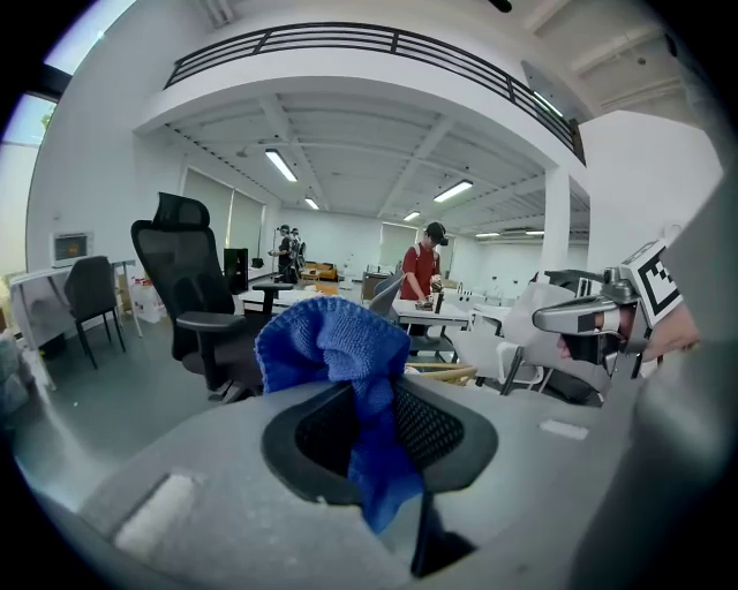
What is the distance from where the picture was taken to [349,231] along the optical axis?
16.677 ft

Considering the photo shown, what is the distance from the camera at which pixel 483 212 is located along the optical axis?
13.350ft

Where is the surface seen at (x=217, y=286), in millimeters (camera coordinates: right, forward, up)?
(-813, 758, 43)

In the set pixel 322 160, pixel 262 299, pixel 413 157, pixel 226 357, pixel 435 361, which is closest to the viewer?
pixel 226 357

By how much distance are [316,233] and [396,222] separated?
2.427 metres

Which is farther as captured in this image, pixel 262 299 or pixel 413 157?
pixel 413 157

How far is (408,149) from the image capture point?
210.4 cm

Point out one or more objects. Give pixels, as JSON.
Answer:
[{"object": "cloth", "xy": [346, 357]}]

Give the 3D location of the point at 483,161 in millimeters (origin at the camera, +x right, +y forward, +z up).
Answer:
(1706, 1970, 1995)

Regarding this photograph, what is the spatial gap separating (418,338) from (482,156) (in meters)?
2.662

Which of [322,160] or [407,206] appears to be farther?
[407,206]

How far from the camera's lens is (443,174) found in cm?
267.1

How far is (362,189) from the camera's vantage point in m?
3.980

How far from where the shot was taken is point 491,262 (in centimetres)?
539.7

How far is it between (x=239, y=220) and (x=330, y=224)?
254.9cm

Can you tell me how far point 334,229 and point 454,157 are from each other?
149.24 inches

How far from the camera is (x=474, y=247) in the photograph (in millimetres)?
5291

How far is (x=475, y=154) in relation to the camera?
186.8 centimetres
